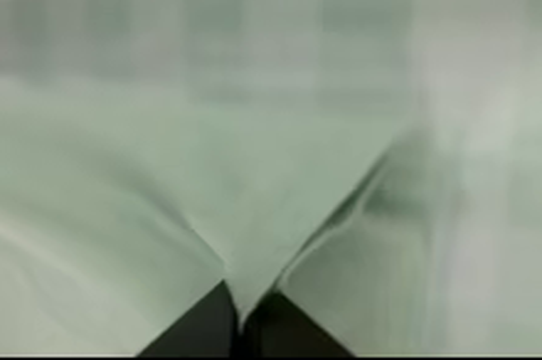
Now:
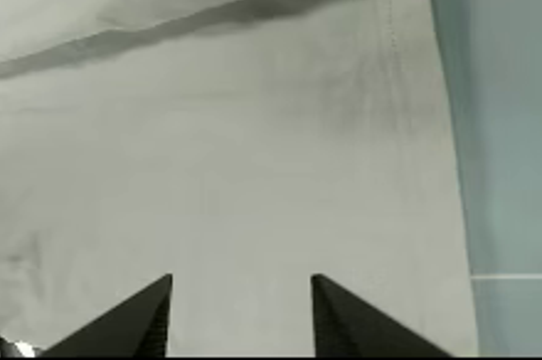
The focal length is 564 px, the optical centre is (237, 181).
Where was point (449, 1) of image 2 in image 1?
out of view
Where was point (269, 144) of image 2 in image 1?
out of view
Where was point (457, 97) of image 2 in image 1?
out of view
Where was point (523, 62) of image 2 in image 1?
out of view
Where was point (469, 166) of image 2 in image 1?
out of view
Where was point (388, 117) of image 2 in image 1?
out of view
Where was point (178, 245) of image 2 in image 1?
out of view
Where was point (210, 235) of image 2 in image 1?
out of view
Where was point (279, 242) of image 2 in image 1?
out of view
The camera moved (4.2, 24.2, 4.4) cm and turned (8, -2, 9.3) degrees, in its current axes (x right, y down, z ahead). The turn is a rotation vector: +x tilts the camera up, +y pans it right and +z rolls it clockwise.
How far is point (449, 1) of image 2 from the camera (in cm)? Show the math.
In image 1: out of view, so can't triangulate
Estimated depth ≈ 20.3 cm
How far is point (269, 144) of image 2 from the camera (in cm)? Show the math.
In image 1: out of view, so can't triangulate
Estimated depth ≈ 26.8 cm
